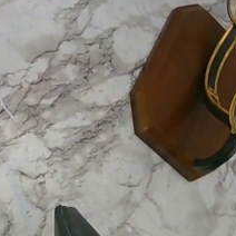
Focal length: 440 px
### Depth of the spot at (205, 109) from the viewer, in cm? Number only.
53.6

### The spot at (145, 184) or the spot at (191, 39), which one's closer?
spot at (145, 184)

### Depth to the spot at (172, 224), please. Report lengths in cm. Number only.
47.1

### Tell me how far into the scene the spot at (167, 180) sits, measured from the camera. Report lengths in cm. Number only.
48.6

### Could you estimate how far the spot at (142, 87) is from the camera, in cm? Number only.
48.6

### How far from the spot at (142, 87) is the spot at (167, 180), in cm? Number only.
10.4

